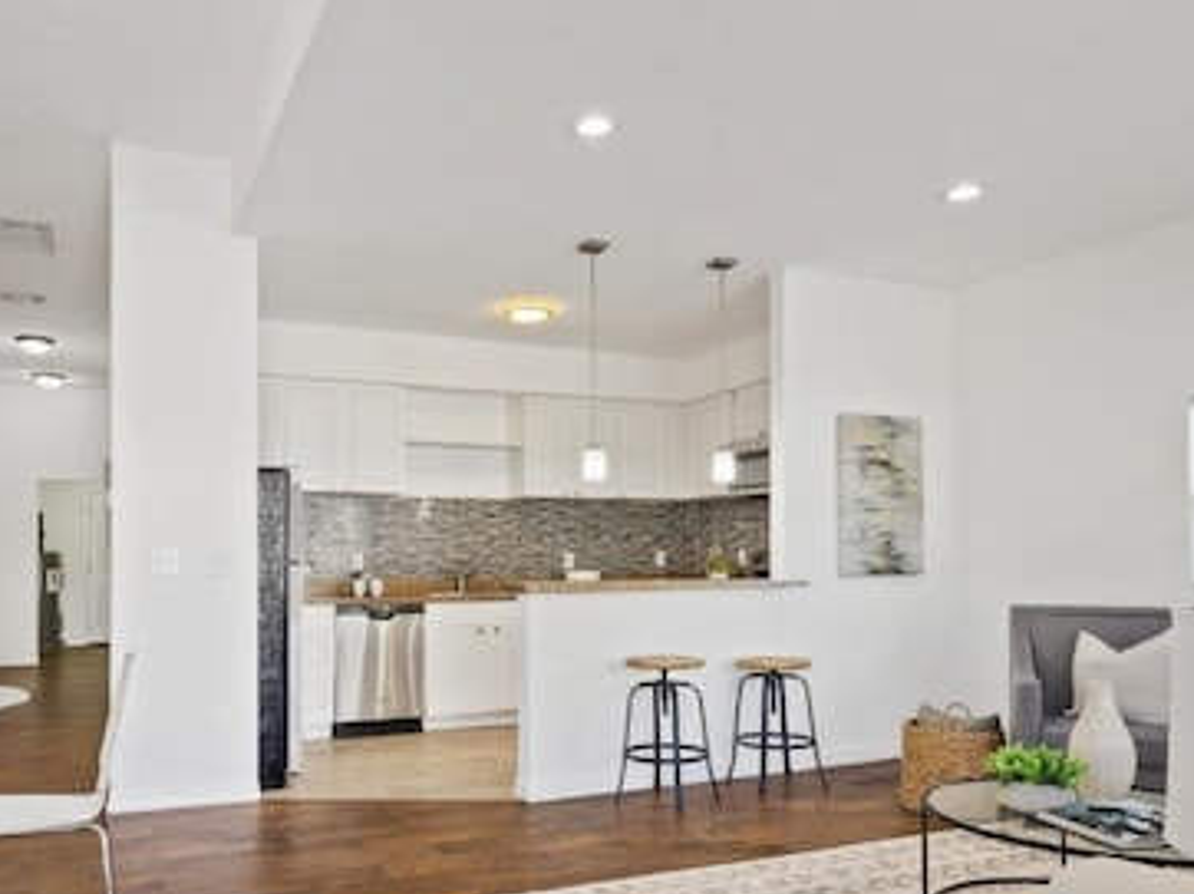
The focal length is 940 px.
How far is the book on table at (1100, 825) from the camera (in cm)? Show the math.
Opposite edges: (1036, 815), (1163, 815)
True size ≈ 34.4 cm
Size in pixels = 1163 - 1036 = 127 px
Depth = focal length * true size / size in pixels = 940 * 34.4 / 127 = 254.6 cm
